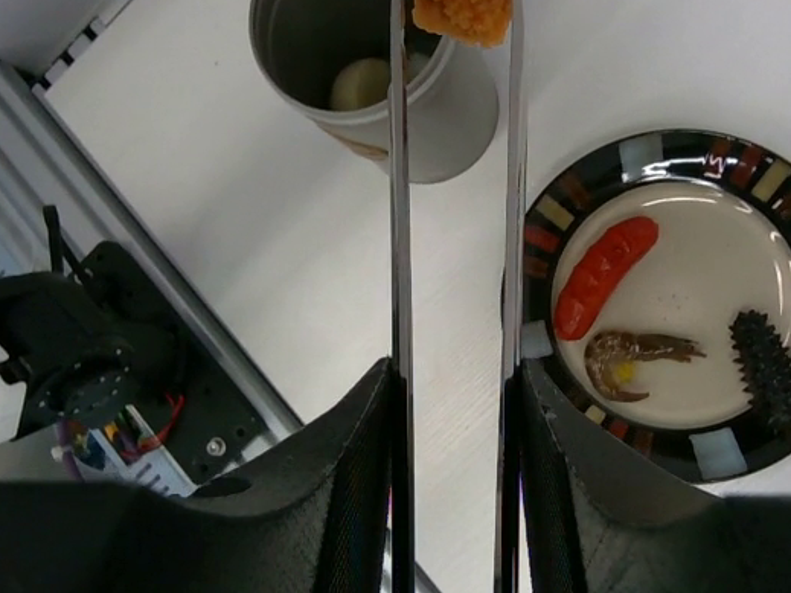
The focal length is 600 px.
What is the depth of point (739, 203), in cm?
38.3
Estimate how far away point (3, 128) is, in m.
0.494
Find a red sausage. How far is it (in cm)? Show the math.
Pixel: (625, 244)
Endpoints: (556, 331), (643, 217)
Size in the image = √((643 − 556)² + (331 − 217)²) = 143 px
Actual size ≈ 9.1 cm
Distance = focal length × actual size / size in the image = 600 × 9.1 / 143 = 38.2 cm
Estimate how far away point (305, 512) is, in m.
0.065
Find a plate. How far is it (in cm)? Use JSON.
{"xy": [753, 240], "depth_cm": 38.2}
